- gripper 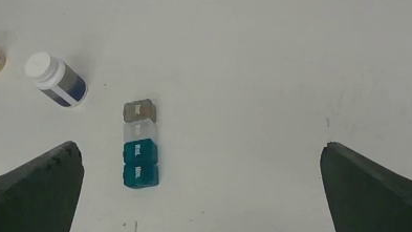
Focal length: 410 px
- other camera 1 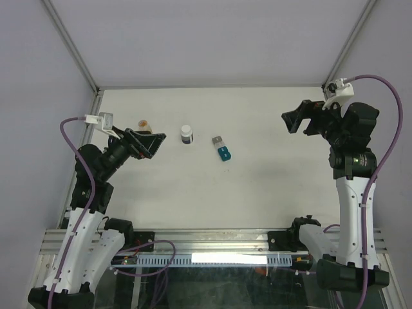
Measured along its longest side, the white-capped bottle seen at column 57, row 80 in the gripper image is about 9.2cm.
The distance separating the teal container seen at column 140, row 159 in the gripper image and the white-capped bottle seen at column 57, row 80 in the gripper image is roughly 15.9cm.
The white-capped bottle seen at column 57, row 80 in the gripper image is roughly 5.1cm across.
